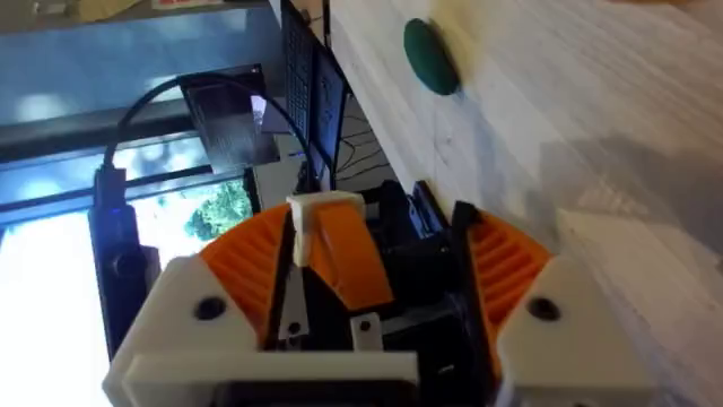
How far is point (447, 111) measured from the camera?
0.400 metres

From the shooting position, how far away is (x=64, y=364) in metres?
2.119

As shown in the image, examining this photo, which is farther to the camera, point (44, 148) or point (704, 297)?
point (44, 148)

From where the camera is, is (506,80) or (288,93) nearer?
(506,80)

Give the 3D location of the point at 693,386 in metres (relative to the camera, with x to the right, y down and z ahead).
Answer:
(0.165, 0.096, 0.209)

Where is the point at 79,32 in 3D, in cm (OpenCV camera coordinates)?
(-164.0, -94.5, 235.5)

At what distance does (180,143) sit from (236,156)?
1.113m

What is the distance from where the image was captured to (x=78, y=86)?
8.443ft

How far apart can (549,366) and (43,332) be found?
2.817 m

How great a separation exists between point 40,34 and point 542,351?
301.5cm

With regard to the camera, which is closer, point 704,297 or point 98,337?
point 704,297

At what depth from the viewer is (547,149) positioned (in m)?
0.275

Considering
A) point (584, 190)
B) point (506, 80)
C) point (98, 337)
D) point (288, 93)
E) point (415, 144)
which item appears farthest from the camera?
point (98, 337)

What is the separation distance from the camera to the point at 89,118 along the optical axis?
2.726 m

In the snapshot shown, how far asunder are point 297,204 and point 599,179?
17.2 centimetres

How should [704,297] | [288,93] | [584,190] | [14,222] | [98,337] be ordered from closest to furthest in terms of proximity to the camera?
[704,297]
[584,190]
[288,93]
[98,337]
[14,222]

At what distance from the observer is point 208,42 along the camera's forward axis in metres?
2.743

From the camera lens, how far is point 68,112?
2672 mm

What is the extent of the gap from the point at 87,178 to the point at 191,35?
45.50 inches

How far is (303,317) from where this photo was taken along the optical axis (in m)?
0.250

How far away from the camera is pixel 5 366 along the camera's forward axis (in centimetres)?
207.7

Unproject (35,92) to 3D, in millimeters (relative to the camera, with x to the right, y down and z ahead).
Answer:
(-2007, -639, 2499)

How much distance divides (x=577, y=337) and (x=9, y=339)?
2.885 meters
